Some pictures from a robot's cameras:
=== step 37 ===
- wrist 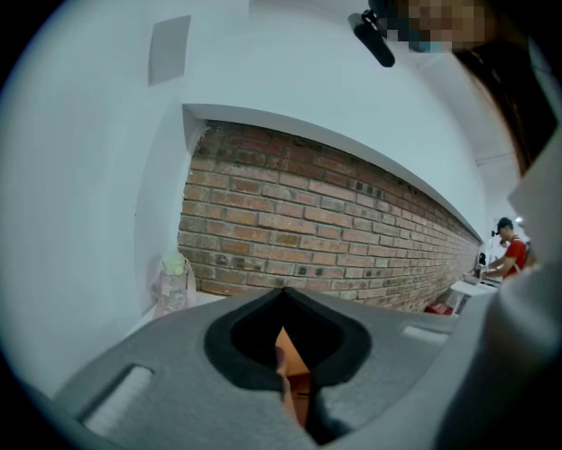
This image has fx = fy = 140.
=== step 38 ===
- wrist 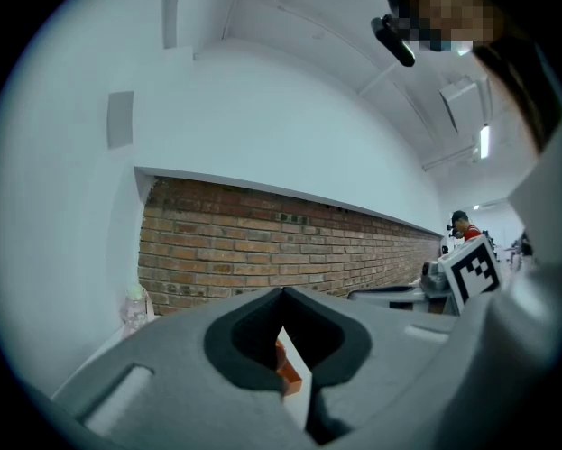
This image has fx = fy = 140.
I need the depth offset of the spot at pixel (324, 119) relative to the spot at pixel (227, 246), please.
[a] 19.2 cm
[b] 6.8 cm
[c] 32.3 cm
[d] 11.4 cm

[a] 19.2 cm

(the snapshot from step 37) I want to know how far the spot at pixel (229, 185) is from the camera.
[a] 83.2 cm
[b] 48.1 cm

[b] 48.1 cm

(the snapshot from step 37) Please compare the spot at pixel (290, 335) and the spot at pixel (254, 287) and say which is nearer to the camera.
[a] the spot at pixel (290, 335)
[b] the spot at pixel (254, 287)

[a] the spot at pixel (290, 335)

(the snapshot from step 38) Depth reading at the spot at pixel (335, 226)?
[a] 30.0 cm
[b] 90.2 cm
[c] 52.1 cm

[b] 90.2 cm

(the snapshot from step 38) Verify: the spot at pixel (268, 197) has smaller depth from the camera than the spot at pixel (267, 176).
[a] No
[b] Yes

[a] No

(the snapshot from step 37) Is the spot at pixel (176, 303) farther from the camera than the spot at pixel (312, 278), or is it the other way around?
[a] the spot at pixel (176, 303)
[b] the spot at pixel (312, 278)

[b] the spot at pixel (312, 278)

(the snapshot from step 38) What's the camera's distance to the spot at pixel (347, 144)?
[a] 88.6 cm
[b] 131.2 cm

[a] 88.6 cm

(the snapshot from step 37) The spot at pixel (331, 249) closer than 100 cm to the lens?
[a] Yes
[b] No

[a] Yes

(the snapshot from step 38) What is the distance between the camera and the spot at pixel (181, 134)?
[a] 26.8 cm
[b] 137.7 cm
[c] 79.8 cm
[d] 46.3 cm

[d] 46.3 cm

